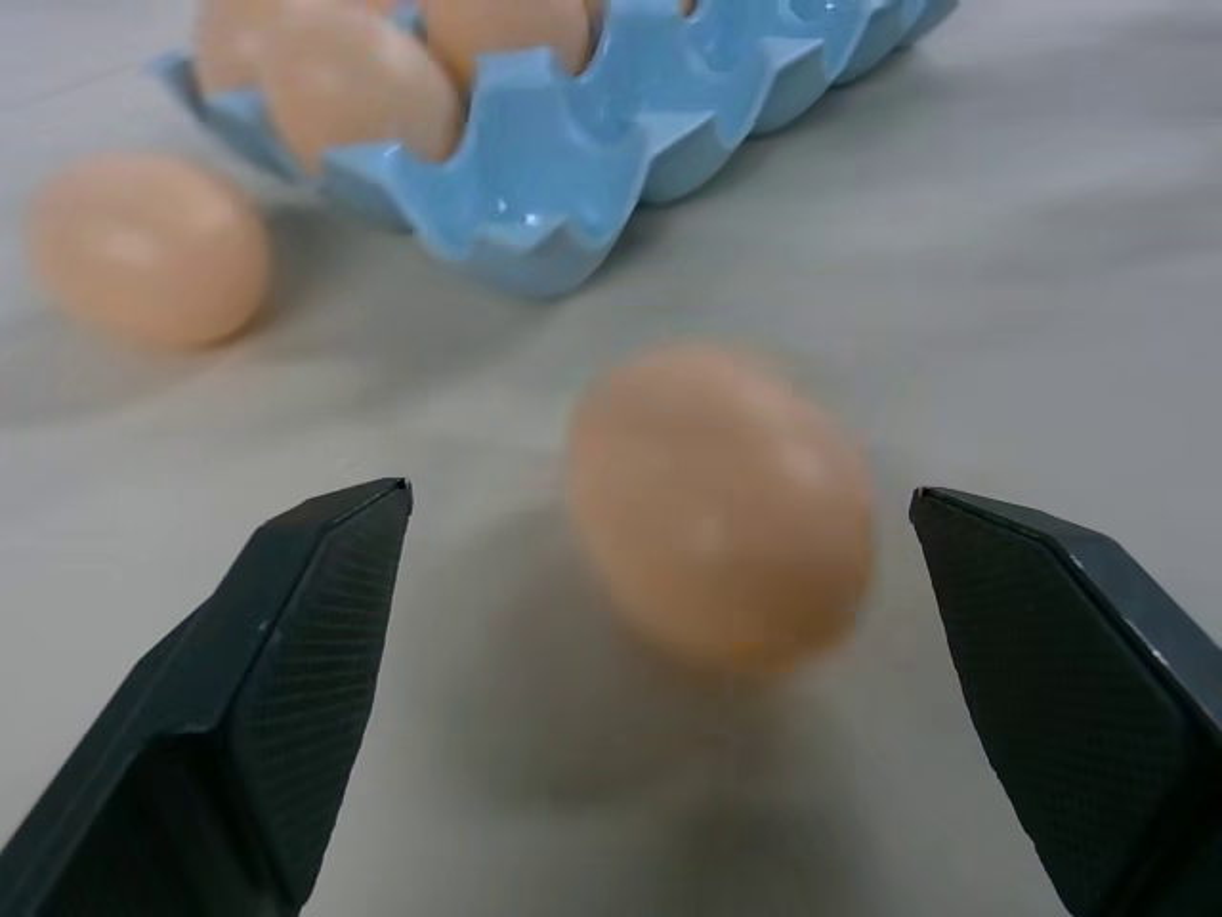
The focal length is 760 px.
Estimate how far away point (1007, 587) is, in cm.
8.0
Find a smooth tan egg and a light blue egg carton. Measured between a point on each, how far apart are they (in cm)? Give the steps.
Smooth tan egg: pixel (722, 505), depth ≈ 9.7 cm
Light blue egg carton: pixel (548, 172), depth ≈ 17.6 cm
Gap in the image plane ≈ 7.8 cm
Depth gap = 17.6 - 9.7 = 7.9 cm
Total distance = sqrt(gap in the image plane^2 + depth gap^2) = sqrt(7.8^2 + 7.9^2) = 11.1 cm
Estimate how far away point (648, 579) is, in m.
0.099
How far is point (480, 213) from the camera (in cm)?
17.0
